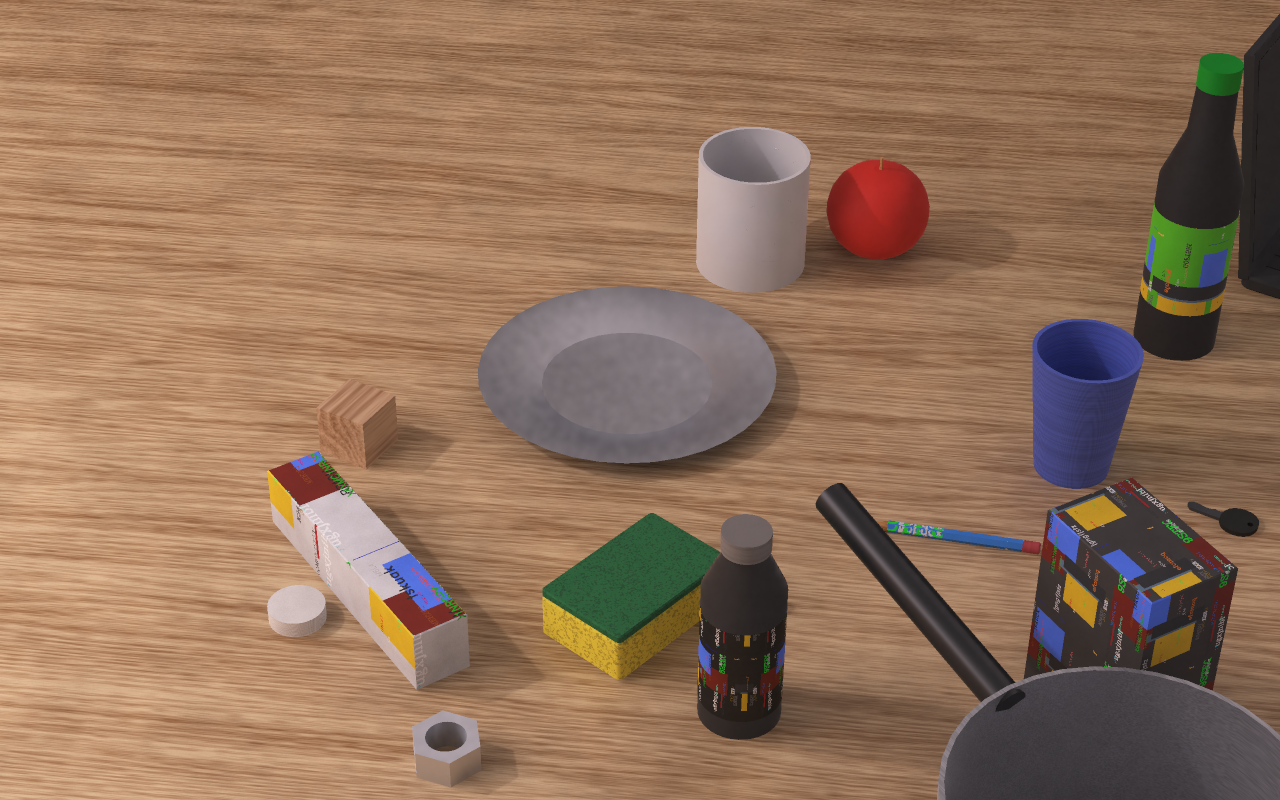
Quick one: the nut located at column 449, row 761 nearer the lens than the spot at pixel column 1161, row 147? Yes or no?
Yes.
please estimate depth for the spot at pixel column 682, row 372
I need it in cm. Number only.
171
The pencil located at column 961, row 536 is less than 100cm from camera, true? Yes or no?
No.
Where along the depth axis is the spot at pixel column 628, row 341, counting from the camera, in cm? Number only.
174
